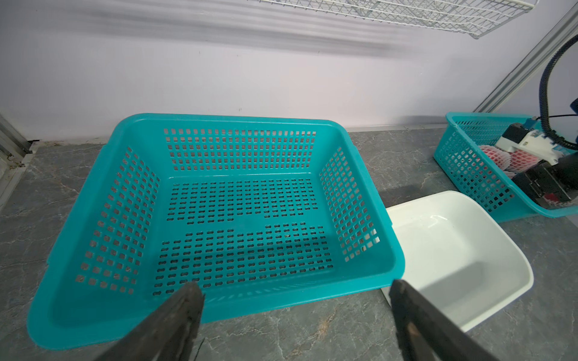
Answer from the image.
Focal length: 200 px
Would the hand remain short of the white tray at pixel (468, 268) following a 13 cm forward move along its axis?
yes
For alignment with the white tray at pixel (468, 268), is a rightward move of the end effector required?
yes
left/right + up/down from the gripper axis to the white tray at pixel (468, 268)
right: 32.1 cm; down: 21.5 cm
